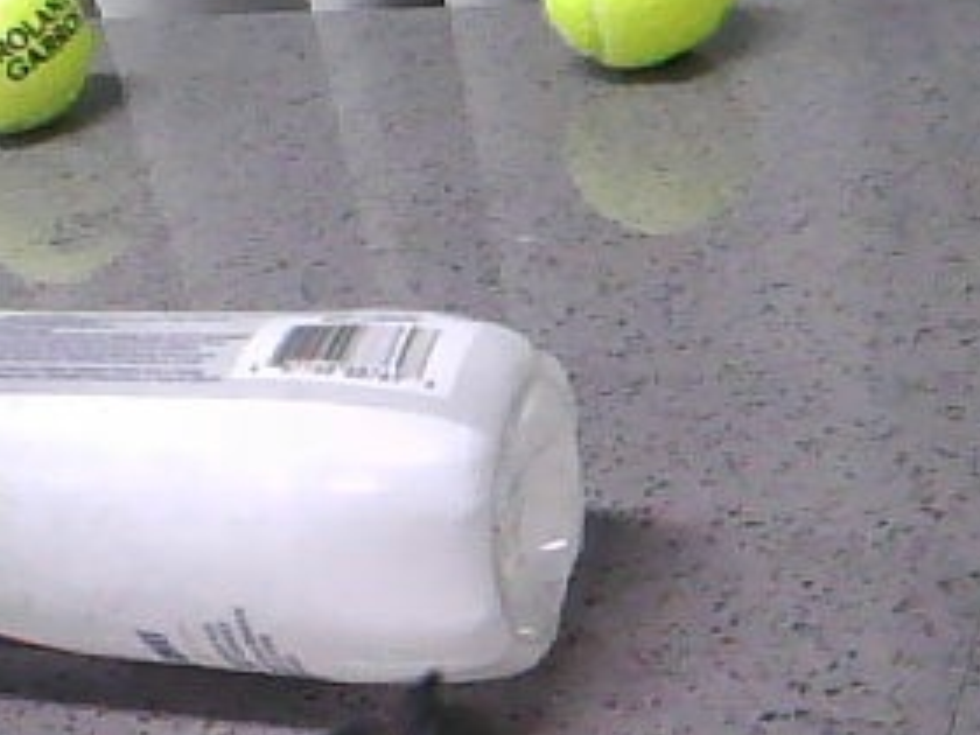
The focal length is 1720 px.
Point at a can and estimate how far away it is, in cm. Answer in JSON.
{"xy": [330, 498], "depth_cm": 31.3}
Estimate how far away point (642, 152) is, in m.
0.55
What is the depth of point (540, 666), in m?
0.35
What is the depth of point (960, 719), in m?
0.31
